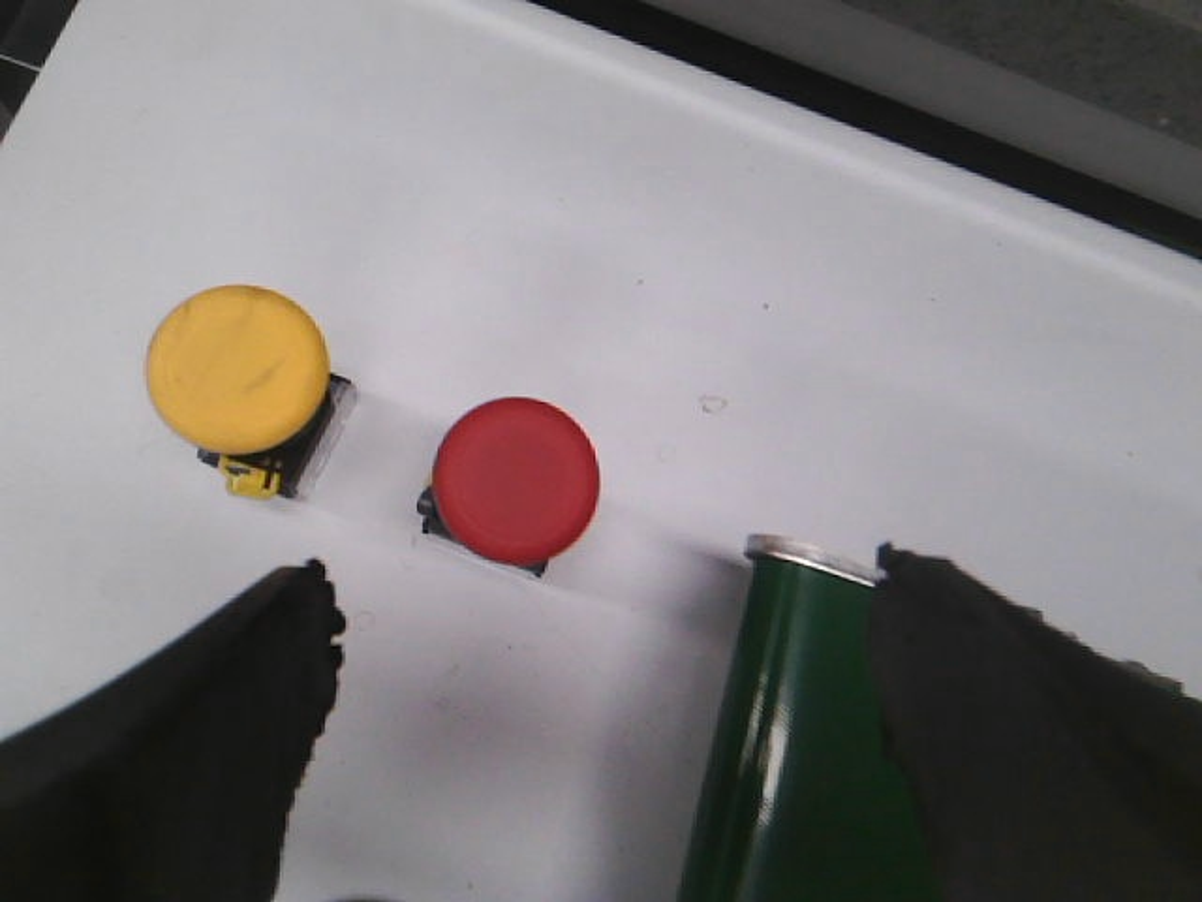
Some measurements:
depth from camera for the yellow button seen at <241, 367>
roughly 20.6cm
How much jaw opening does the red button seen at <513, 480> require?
roughly 3.9cm
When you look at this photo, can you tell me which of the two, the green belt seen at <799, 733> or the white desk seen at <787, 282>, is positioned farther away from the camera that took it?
the white desk
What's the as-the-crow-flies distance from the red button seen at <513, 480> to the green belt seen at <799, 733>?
roughly 8.9cm
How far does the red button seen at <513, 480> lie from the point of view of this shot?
roughly 21.1cm
